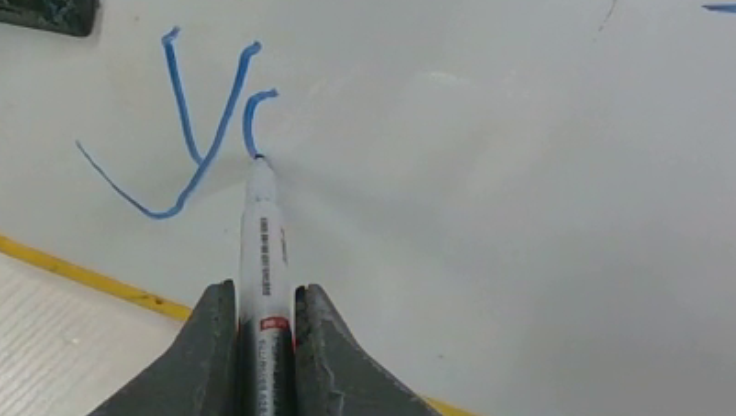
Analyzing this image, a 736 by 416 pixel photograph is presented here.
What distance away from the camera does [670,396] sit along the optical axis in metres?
0.227

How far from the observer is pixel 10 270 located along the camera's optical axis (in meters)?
0.263

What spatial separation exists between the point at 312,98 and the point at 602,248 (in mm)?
84

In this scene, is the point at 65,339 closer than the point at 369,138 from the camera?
No

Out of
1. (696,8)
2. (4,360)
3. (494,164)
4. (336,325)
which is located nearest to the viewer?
(336,325)

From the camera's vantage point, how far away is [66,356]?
258 mm

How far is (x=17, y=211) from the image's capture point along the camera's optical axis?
0.245 meters

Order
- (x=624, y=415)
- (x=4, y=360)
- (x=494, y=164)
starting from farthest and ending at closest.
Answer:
(x=4, y=360) > (x=624, y=415) > (x=494, y=164)

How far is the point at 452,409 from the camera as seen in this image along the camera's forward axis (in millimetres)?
245

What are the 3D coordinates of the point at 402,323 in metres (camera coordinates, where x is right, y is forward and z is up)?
(0.009, 0.233, -0.034)

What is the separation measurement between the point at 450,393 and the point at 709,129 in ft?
0.339

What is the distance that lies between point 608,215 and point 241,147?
0.098 metres

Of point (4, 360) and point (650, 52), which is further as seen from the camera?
point (4, 360)

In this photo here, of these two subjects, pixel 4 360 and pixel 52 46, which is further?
pixel 4 360

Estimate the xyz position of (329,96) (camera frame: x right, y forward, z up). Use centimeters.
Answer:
(-1.0, 20.7, 2.9)

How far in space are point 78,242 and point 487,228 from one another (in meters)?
0.130

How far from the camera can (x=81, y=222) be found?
0.244 metres

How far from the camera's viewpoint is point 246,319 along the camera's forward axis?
13.5cm

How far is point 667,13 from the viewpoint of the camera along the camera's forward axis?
184 mm

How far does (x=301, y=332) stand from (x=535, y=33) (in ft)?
0.336

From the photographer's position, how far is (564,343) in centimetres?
22.5

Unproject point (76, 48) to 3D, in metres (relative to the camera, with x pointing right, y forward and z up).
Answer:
(-0.080, 0.211, 0.044)

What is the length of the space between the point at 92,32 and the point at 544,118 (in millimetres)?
120
